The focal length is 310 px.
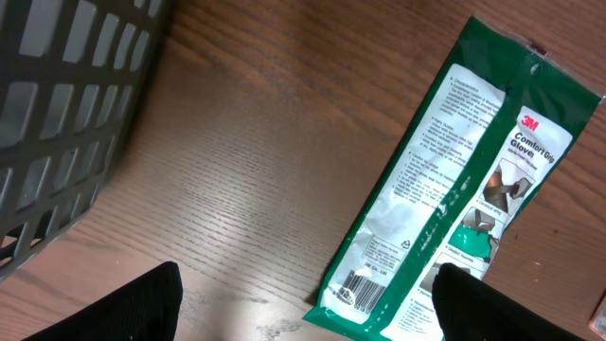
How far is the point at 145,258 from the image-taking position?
0.919ft

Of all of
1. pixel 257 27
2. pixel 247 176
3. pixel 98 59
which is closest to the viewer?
pixel 98 59

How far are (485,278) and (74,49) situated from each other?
14.11 inches

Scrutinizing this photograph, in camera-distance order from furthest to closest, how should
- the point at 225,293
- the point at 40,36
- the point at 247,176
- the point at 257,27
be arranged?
the point at 225,293
the point at 247,176
the point at 257,27
the point at 40,36

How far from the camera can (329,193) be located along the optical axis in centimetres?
27.4

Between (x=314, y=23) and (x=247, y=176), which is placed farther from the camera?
(x=247, y=176)

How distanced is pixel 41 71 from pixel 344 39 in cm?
19.9

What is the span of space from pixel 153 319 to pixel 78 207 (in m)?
0.164

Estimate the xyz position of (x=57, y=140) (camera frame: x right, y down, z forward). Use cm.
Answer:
(-11.7, -1.4, 14.4)

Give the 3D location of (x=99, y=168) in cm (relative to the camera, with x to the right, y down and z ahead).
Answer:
(-14.0, -0.2, 20.8)

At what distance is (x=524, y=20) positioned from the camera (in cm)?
25.0

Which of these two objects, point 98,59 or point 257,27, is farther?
point 257,27

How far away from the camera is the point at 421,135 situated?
0.258m

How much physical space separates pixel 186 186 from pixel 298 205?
10.0 cm

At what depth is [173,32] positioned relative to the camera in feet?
0.793

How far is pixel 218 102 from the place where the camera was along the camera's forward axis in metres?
0.254

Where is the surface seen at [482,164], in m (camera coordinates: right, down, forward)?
(0.149, -0.005, 0.257)

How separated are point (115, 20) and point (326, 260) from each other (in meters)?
0.238

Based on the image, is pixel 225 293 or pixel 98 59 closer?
pixel 98 59

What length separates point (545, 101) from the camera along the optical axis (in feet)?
0.846

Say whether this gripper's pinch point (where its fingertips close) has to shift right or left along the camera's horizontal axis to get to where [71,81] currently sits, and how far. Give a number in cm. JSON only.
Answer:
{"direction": "left", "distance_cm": 10.3}

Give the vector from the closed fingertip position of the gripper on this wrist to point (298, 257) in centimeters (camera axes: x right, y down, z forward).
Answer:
(-0.5, 4.7, 19.0)

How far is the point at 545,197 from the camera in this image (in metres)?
0.283

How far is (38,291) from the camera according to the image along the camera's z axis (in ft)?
0.926

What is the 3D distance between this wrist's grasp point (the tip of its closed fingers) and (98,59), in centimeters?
14.5

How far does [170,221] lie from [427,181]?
22.8cm

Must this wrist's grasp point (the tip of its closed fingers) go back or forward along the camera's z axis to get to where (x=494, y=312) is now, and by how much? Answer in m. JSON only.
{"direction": "back", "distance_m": 0.029}
